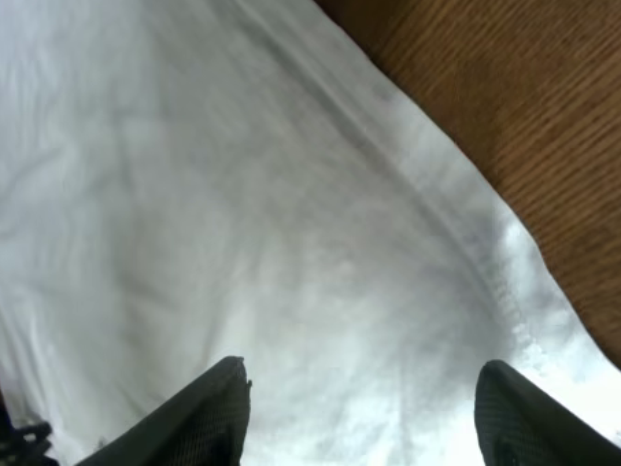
Along the approach vector, what's the offset from the TCP to the shirt at pixel (202, 219)? Tell me briefly. Answer: The shirt at pixel (202, 219) is 12.5 cm ahead.
Is the shirt at pixel (202, 219) within 3.8 cm of the gripper's line of approach? Answer: no
